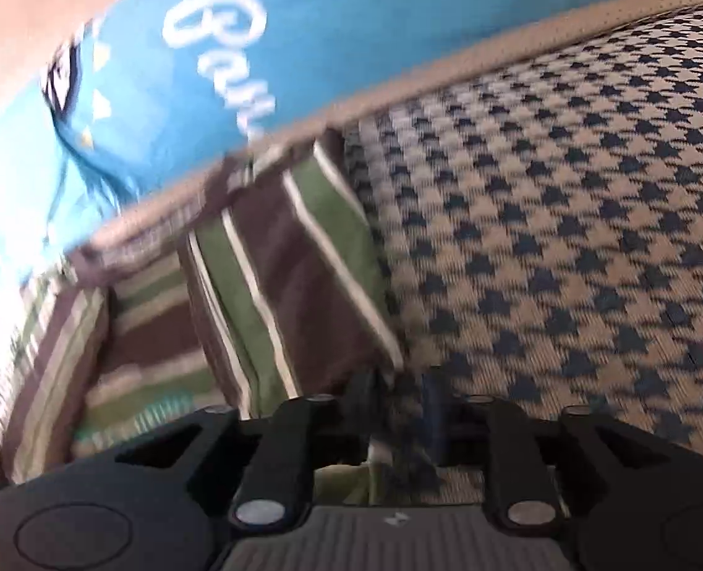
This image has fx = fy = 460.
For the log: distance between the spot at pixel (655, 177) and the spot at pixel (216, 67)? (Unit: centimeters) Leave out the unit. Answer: 33.2
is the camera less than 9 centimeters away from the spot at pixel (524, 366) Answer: no
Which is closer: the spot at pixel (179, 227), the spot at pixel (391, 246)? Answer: spot at pixel (391, 246)
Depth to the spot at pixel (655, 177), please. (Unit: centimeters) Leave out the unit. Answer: 20.3
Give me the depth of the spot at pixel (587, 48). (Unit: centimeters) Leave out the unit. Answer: 29.0
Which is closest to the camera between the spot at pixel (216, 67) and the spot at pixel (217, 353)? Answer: spot at pixel (217, 353)
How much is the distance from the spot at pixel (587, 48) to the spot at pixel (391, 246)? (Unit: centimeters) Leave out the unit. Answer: 23.3
